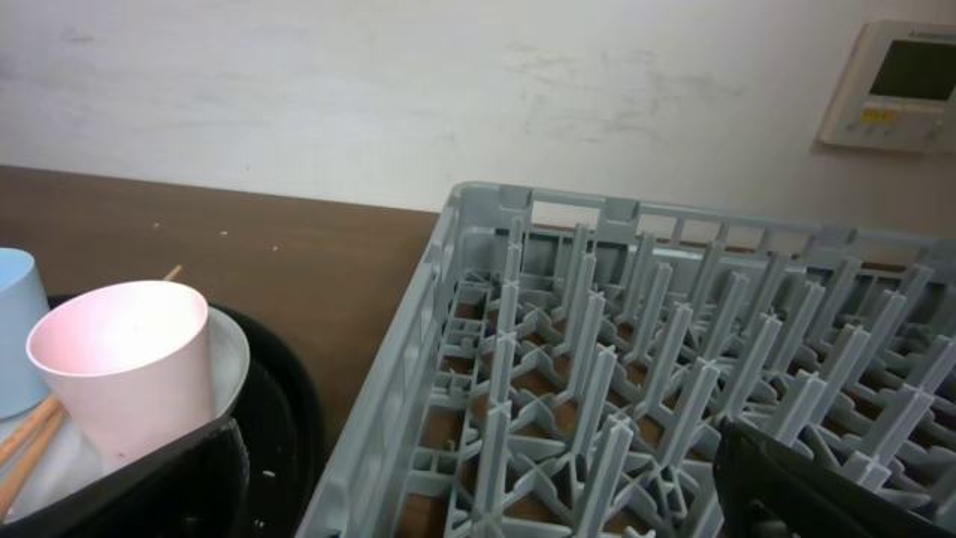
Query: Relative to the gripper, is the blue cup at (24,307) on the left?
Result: Yes
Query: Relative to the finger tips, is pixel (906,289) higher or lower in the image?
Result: Higher
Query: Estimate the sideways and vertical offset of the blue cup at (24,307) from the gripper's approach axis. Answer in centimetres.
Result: Left: 26.0 cm, down: 6.5 cm
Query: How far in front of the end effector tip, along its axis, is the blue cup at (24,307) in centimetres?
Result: Approx. 16.9 cm
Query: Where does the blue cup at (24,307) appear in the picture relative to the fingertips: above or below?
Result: Above
